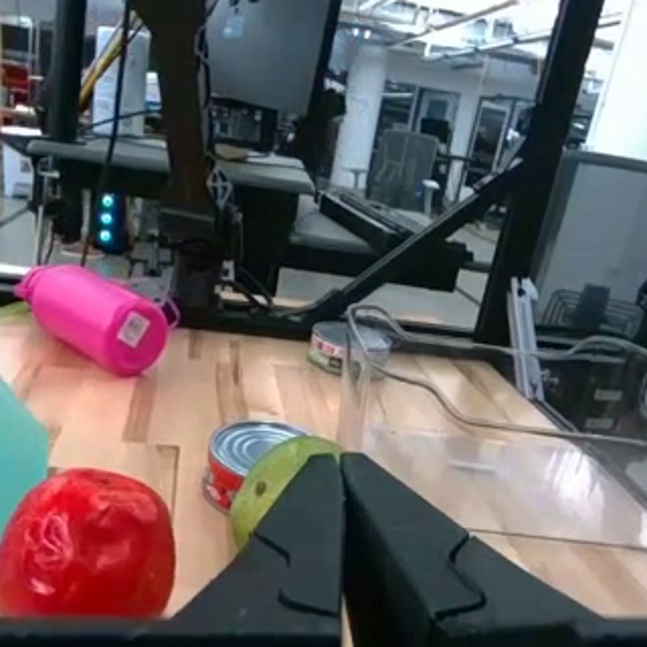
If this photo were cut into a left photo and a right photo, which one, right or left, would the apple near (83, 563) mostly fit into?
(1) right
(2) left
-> (2) left
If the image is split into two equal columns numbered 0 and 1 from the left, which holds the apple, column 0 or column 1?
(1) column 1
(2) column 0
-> (2) column 0
